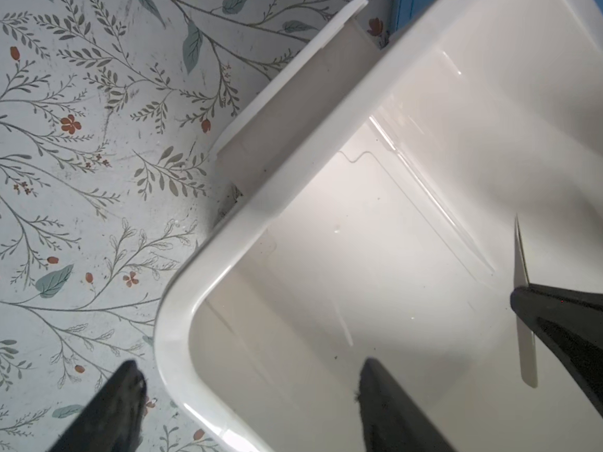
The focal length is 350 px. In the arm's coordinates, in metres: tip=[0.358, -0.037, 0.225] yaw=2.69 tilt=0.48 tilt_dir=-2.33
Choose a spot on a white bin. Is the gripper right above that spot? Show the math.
White bin: pixel (385, 157)
Where the gripper would land: (206, 241)
Gap right in the picture ≈ 0.165 m
Gap up in the picture ≈ 0.069 m
Picture right, in the arm's axes = (cos(yaw), sin(yaw)) = (cos(2.69), sin(2.69)) = (-0.900, 0.436)
Picture up, in the arm's axes = (-sin(yaw), cos(yaw)) = (-0.436, -0.900)
Move = gap right × picture right + gap up × picture up = 0.165 × (-0.900, 0.436) + 0.069 × (-0.436, -0.900) = (-0.179, 0.010) m
Goal = tip + move = (0.358, -0.037) + (-0.179, 0.010) = (0.179, -0.027) m
Length of the move = √((-0.179)² + 0.010²) = 0.179 m
Lined up (within 0.02 m)? 0.179 ≥ 0.02, so no
